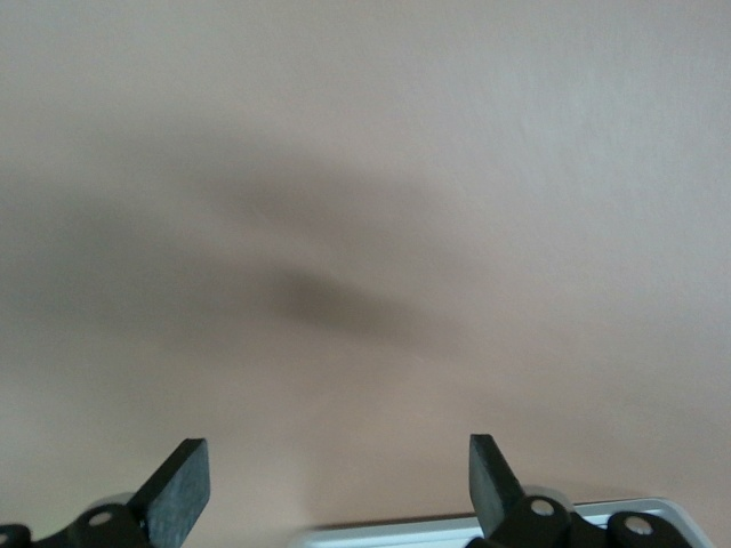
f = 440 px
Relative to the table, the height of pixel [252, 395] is zero centimetres.
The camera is twenty-eight centimetres above the table.
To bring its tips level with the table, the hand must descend fourteen centimetres.
